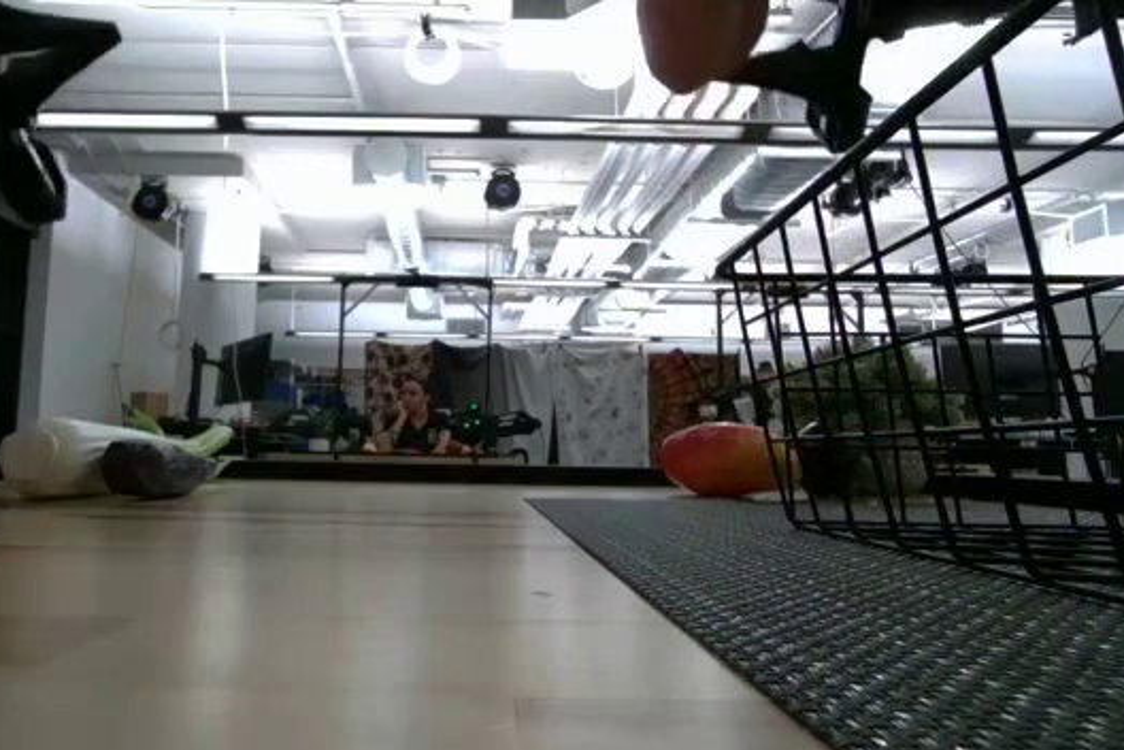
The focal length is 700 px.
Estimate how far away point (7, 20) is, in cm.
40.7
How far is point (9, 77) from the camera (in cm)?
41.1
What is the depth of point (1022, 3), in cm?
38.9
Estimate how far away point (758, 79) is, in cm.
43.0
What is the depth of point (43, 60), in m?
0.419
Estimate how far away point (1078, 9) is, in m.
0.395
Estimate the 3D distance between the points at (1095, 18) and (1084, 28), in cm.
0.9
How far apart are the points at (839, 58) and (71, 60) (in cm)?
46.4
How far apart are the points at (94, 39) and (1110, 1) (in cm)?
57.0
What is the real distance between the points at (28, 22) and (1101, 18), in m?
0.607
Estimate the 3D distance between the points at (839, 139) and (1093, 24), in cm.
13.3
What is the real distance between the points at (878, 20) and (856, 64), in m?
0.026
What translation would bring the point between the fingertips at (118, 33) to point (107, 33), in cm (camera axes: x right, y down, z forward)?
-0.2, 0.4, -0.8
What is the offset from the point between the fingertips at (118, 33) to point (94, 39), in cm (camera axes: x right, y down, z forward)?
-0.9, 0.9, -1.1
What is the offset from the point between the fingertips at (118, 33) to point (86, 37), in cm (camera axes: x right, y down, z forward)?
-1.2, 1.0, -1.5
